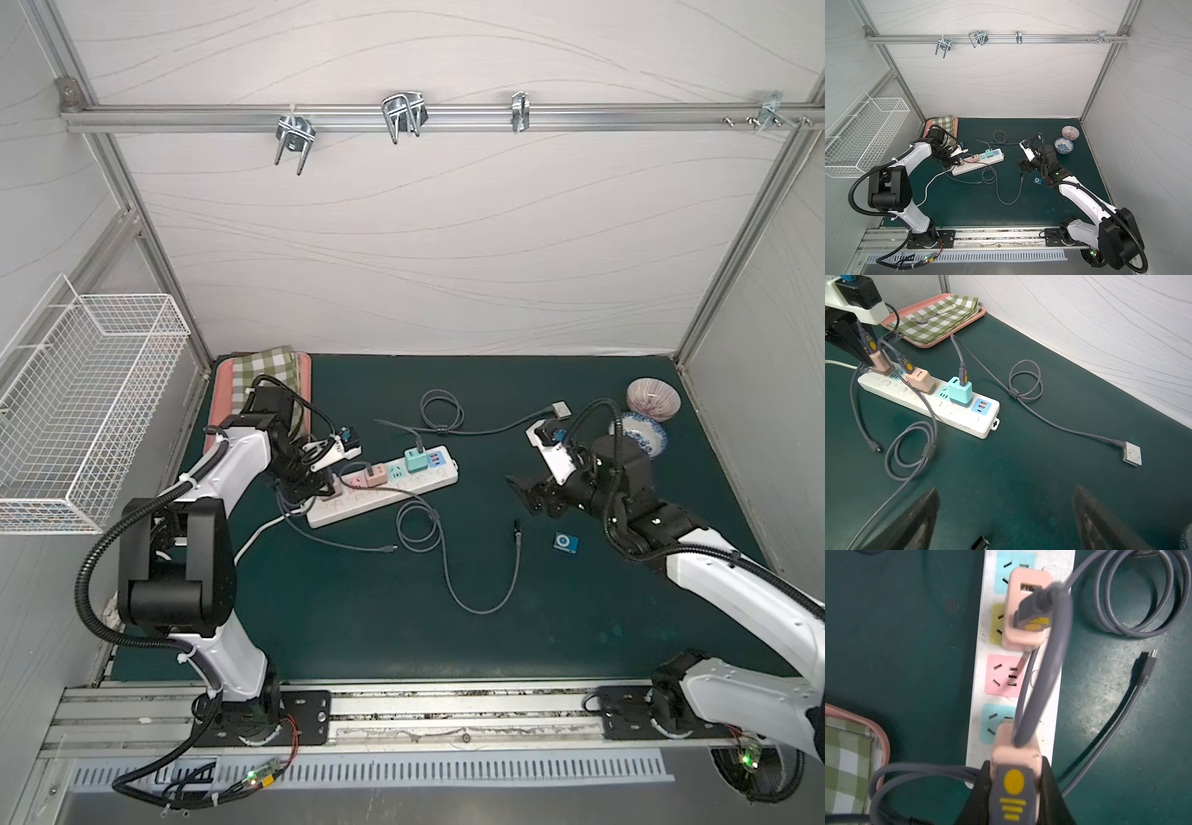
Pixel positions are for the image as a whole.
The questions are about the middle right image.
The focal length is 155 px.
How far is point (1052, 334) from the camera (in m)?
0.543
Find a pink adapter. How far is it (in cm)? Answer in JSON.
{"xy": [881, 365], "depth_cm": 30.4}
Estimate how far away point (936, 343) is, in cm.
47.6
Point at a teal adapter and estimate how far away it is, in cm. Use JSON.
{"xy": [960, 391], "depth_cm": 29.4}
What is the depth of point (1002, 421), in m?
0.348
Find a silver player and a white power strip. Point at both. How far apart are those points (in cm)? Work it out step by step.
Silver player: pixel (1132, 454), depth ≈ 31.9 cm
White power strip: pixel (960, 419), depth ≈ 30.8 cm
Offset in the image plane ≈ 35.8 cm
Depth offset = 31.9 - 30.8 = 1.1 cm
Straight-line distance = sqrt(offset in the image plane^2 + depth offset^2) = sqrt(35.8^2 + 1.1^2) = 35.8 cm
